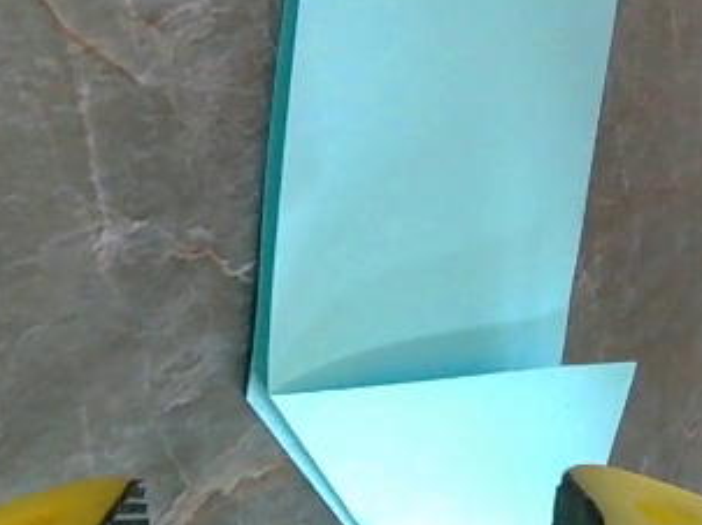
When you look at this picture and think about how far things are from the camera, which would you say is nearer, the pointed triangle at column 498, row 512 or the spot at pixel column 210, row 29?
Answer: The spot at pixel column 210, row 29
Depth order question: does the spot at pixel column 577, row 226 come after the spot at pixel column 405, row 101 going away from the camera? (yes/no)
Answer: Yes
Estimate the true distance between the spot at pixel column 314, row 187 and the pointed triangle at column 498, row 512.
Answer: 3.7 inches
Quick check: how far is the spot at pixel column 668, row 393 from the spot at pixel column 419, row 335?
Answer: 5.8 inches
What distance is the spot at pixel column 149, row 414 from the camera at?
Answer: 4.8 inches
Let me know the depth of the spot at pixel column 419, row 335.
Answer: 6.5 inches
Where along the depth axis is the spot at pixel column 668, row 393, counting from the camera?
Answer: 11.2 inches
